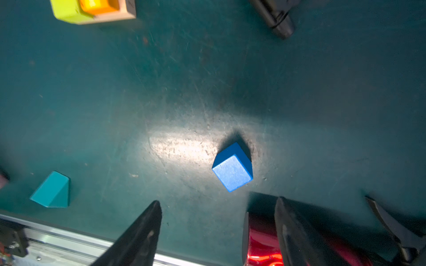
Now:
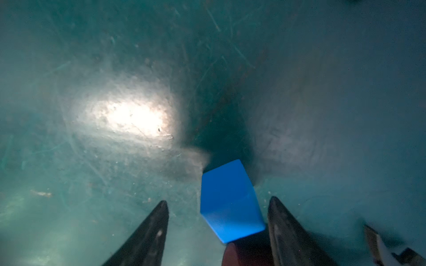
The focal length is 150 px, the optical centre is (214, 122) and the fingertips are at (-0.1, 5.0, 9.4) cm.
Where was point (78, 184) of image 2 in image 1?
[151, 169]
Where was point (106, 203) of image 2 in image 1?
[164, 181]
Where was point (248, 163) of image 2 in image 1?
[243, 144]
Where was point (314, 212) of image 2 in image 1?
[309, 183]
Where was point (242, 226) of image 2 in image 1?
[238, 177]
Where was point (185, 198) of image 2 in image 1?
[209, 175]
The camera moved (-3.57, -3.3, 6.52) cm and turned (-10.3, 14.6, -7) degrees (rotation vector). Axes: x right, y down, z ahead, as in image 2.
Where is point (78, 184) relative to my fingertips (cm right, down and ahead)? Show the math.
Same point in image 1: (151, 169)
Lens distortion: small
With the camera's turn undone = (151, 169) rotated by (10.3, -14.6, 7) degrees = (99, 134)
Disparity in y = 134 - 184 = -50 px
Pixels from centre = 134 - 122 = 12 px
Depth = (focal length × move down - pixels from centre × move ahead) / disparity = (150 × (-3.3) - 12 × 6.52) / (-50) = (-495 - 78.24) / (-50) = -573.24 / (-50) = 11.5 cm
Right of the camera ≈ -10.5 cm
Down from the camera ≈ 4.6 cm
From the fingertips = (right, down, depth) - fingertips = (-10.5, 4.6, 11.5) - (-0.1, 5.0, 9.4) = (-10.4, -0.4, 2.1) cm
Between the fingers? no
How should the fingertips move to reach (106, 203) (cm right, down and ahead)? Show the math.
Same point in image 1: (164, 181)
Lens distortion: small
With the camera's turn undone = (164, 181) rotated by (10.3, -14.6, 7) degrees = (115, 148)
Disparity in y = 148 - 203 = -55 px
Pixels from centre = 148 - 122 = 26 px
Depth = (focal length × move down - pixels from centre × move ahead) / disparity = (150 × (-3.3) - 26 × 6.52) / (-55) = (-495 - 169.52) / (-55) = -664.52 / (-55) = 12.1 cm
Right of the camera ≈ -8.7 cm
Down from the camera ≈ 6.2 cm
From the fingertips = (right, down, depth) - fingertips = (-8.7, 6.2, 12.1) - (-0.1, 5.0, 9.4) = (-8.6, 1.2, 2.7) cm
Between the fingers? no
